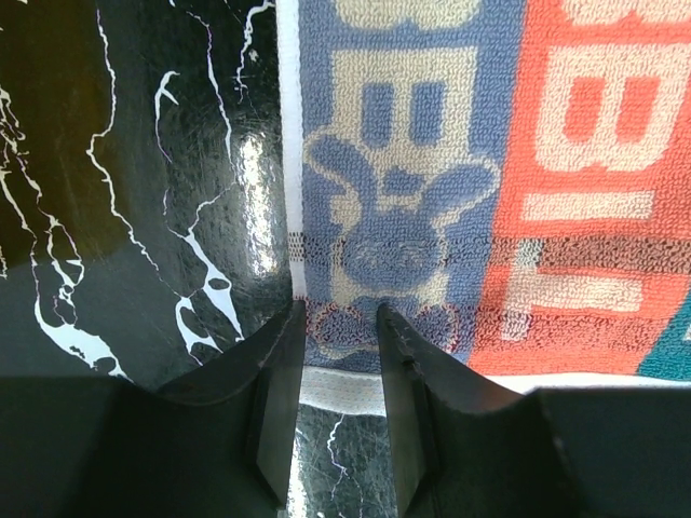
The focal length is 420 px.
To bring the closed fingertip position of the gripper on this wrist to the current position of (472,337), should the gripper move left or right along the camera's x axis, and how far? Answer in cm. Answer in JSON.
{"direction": "right", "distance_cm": 4.6}

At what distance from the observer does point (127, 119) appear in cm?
13.3

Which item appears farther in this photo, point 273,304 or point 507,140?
point 273,304

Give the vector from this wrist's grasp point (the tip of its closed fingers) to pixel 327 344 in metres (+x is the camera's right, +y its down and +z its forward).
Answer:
(-0.005, 0.011, 0.006)

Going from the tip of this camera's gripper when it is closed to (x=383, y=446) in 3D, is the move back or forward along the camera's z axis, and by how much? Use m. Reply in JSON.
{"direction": "forward", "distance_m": 0.027}

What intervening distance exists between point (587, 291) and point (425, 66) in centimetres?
8.9

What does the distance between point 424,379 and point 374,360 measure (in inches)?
2.93

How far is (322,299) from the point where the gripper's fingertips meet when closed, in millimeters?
9

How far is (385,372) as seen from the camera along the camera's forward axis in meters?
0.143

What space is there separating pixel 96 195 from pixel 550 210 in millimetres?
149

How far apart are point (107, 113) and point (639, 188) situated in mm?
168

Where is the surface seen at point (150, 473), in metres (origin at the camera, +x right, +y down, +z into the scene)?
(-0.021, 0.023, 0.046)

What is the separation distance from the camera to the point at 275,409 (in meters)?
0.100

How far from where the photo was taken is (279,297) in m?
0.153

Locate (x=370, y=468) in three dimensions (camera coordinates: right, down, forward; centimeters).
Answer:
(1.0, 8.9, 18.1)

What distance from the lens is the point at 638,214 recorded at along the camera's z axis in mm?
129

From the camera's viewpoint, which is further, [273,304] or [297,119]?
[273,304]

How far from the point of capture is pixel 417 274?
0.467 ft

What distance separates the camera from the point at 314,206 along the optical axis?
0.449ft

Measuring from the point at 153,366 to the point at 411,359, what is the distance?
117 mm

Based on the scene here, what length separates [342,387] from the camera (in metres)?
0.162

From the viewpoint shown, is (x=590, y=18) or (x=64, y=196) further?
(x=64, y=196)

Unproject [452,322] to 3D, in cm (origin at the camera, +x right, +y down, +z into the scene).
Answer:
(3.7, 2.1, 14.7)

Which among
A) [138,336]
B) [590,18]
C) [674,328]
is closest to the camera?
[590,18]

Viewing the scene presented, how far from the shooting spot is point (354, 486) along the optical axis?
0.184 meters

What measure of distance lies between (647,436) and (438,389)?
46 millimetres

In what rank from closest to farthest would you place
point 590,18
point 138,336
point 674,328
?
point 590,18
point 674,328
point 138,336
